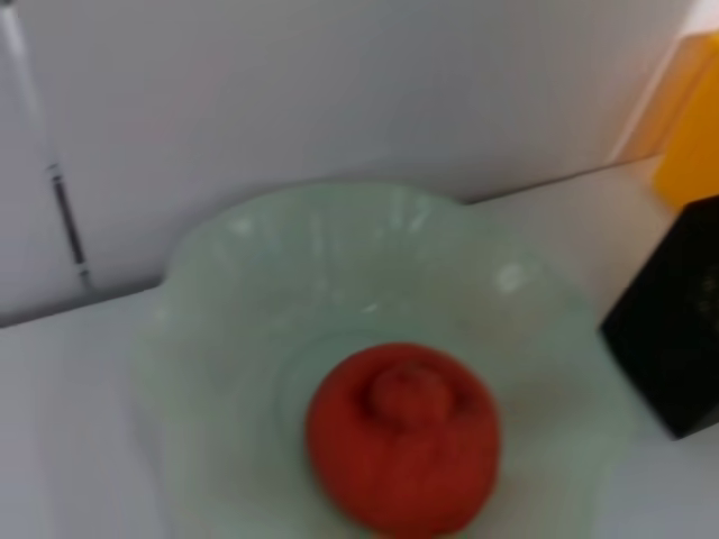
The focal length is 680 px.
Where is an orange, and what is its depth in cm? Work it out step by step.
Pixel: (406, 438)
Edges: (307, 441), (499, 441)
Apparent size = 499 - 307 = 192 px
Real size ≈ 8.2 cm
Distance from the camera = focal length · real size / apparent size = 680 · 8.2 / 192 = 29.0 cm
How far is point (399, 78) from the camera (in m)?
0.343
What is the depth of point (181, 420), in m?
0.299
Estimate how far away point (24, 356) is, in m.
0.339
